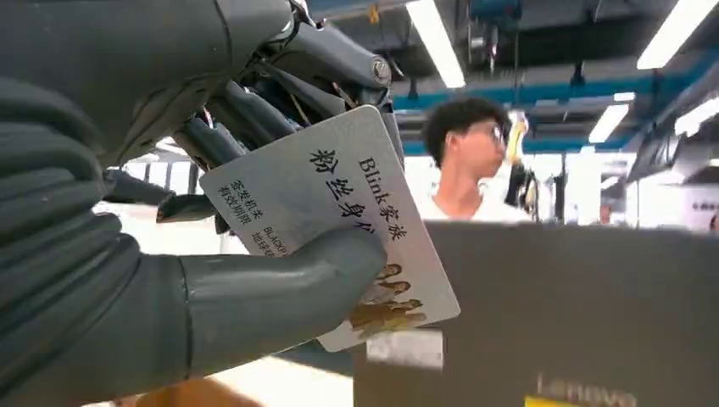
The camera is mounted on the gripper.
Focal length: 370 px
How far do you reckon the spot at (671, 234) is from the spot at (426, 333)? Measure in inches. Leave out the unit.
8
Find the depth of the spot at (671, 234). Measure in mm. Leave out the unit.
260
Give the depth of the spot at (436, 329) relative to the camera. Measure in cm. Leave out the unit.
31
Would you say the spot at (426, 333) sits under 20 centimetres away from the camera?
no
